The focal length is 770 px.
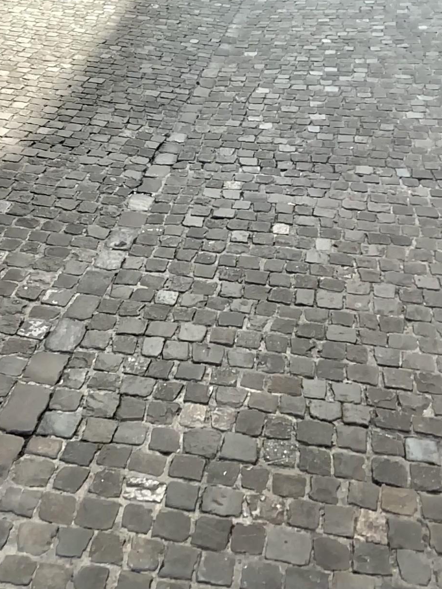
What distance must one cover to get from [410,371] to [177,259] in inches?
40.6

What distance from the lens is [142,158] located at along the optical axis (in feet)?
12.8

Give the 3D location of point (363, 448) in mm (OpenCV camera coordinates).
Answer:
(401, 431, 2248)

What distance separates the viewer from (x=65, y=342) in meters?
2.61

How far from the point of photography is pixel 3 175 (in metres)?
3.61

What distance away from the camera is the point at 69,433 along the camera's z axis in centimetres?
225

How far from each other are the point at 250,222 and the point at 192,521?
64.3 inches

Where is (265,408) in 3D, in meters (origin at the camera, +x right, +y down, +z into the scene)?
(0.13, 0.34, 2.37)

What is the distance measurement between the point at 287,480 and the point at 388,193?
189cm

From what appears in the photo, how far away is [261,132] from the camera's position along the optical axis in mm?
4230

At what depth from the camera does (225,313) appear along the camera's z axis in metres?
2.79

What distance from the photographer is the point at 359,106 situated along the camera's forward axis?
15.0 feet

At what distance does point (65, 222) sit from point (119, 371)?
1024 mm

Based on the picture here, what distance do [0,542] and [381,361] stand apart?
51.7 inches

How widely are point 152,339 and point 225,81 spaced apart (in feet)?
8.85

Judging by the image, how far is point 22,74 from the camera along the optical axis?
478cm

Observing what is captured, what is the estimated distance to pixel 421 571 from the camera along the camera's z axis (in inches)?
75.0

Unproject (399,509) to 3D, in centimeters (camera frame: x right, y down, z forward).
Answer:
(46, 55, 206)
